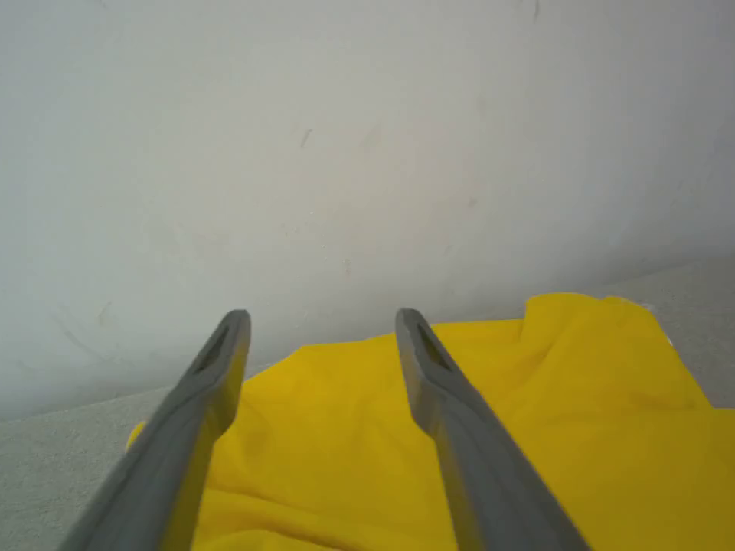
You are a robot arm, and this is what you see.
### Say which is more distant from the camera: the garment located at x=538, y=429 or the spot at x=324, y=160.
the spot at x=324, y=160

### Say which is more distant from the camera: the spot at x=656, y=478 or the spot at x=184, y=91.
the spot at x=184, y=91

### Say which is more distant from the camera: the spot at x=457, y=183 or the spot at x=587, y=438.
the spot at x=457, y=183

### From the camera, how far is the spot at x=298, y=73? Don't use digits.
twenty-five centimetres

### So how far is the garment located at x=538, y=429 from the spot at x=298, y=73? Don't use digits.
twenty-seven centimetres

